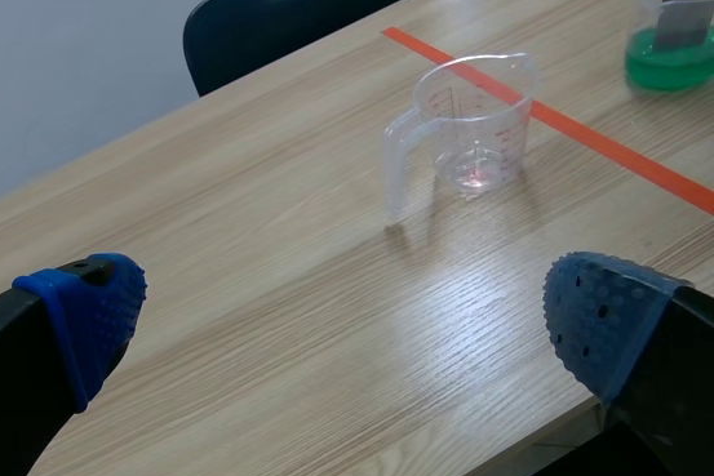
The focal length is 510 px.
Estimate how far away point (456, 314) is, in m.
0.355
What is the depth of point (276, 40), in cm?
78.0
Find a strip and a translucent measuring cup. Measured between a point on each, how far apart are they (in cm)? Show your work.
Strip: pixel (664, 177), depth: about 38.4 cm
Translucent measuring cup: pixel (457, 109), depth: about 44.1 cm
Offset in the image plane: about 15.7 cm
Depth offset = 44.1 - 38.4 = 5.7 cm
Total distance = sqrt(offset in the image plane^2 + depth offset^2) = sqrt(15.7^2 + 5.7^2) = 16.7 cm
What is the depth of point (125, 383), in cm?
39.7
